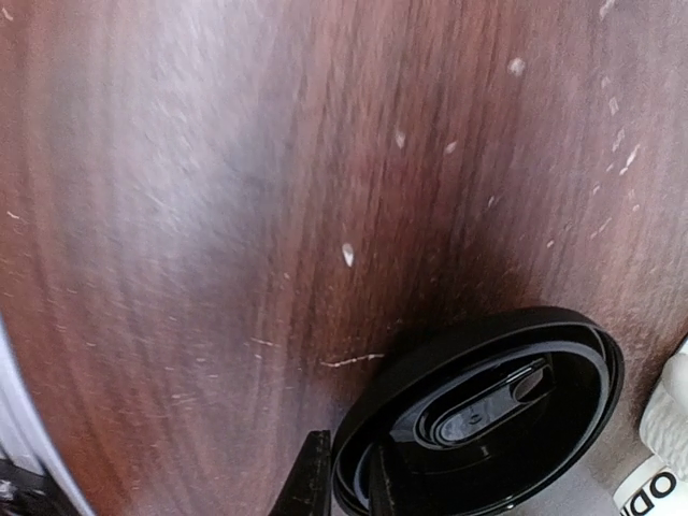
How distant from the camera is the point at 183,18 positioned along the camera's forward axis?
6.5cm

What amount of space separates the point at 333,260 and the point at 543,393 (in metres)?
0.080

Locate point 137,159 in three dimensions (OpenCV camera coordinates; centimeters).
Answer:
(-5.1, -2.3, 7.6)

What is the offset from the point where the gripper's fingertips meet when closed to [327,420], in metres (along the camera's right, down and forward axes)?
(-0.009, -0.001, 0.018)

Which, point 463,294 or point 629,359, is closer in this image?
point 463,294

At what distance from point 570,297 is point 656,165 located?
55 millimetres

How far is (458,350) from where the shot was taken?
0.083 meters

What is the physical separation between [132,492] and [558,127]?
0.704ft

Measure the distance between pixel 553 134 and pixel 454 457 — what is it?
0.106 meters

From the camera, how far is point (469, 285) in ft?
0.317

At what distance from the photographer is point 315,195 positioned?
0.084 metres

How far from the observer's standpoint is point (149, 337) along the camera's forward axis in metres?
0.093

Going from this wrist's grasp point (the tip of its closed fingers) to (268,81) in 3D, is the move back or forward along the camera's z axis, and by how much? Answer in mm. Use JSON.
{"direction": "back", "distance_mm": 19}

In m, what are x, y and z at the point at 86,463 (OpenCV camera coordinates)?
(-0.117, 0.092, 0.114)

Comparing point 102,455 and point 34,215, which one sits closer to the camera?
point 34,215

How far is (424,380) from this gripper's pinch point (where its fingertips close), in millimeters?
31

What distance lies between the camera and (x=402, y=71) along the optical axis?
75mm

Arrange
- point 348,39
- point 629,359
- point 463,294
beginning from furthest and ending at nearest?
point 629,359 > point 463,294 > point 348,39

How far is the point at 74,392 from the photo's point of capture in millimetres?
99

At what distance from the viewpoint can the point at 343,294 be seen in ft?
0.308

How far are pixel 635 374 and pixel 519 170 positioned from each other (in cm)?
12.1

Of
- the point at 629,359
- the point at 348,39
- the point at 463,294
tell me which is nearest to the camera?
the point at 348,39

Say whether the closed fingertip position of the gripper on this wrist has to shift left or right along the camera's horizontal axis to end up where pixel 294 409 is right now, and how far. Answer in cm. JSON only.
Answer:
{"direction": "left", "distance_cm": 1.9}

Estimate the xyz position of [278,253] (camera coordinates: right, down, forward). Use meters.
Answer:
(-0.017, 0.000, 0.088)

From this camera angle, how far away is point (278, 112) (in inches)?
3.00

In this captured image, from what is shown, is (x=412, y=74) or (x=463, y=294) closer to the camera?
(x=412, y=74)

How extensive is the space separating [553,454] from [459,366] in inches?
2.65
